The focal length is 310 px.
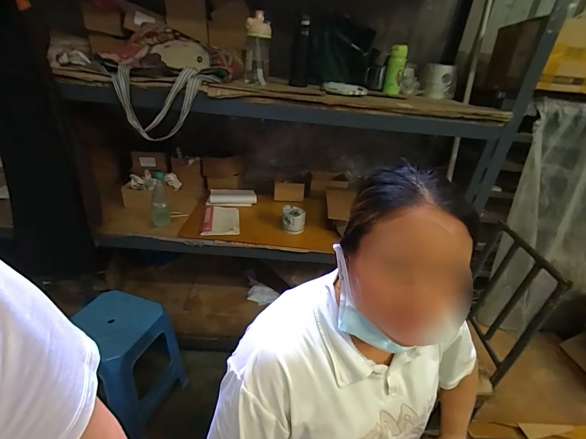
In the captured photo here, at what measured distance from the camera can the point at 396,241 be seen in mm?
344

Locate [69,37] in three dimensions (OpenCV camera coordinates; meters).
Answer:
(-0.790, -0.645, 1.107)

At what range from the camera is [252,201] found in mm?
1362

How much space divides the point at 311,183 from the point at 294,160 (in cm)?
14.7

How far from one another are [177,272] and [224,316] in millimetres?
386

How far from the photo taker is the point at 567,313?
1.50 meters

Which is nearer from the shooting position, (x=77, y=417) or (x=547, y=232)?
(x=77, y=417)

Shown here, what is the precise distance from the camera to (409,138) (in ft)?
4.82

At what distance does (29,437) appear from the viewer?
0.20 m

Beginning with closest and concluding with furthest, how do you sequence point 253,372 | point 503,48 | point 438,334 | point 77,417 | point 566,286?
point 77,417, point 438,334, point 253,372, point 566,286, point 503,48

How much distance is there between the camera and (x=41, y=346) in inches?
8.22

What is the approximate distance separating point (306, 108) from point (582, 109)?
1083 mm

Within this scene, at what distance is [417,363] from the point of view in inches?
20.82

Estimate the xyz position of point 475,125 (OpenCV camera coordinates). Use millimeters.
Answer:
(554, -285, 947)

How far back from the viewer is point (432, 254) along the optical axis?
1.151ft

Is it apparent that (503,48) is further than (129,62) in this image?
Yes

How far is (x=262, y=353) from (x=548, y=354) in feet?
5.32

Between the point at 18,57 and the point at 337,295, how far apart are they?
3.551 ft

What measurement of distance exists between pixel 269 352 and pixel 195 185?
1.15 meters

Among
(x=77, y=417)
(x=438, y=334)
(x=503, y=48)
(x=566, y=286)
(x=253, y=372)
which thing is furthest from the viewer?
(x=503, y=48)

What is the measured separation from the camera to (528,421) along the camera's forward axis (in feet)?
3.89

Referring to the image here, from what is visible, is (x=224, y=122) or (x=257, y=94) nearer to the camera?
(x=257, y=94)

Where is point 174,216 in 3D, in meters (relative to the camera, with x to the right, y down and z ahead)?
(-0.470, -0.012, 1.240)
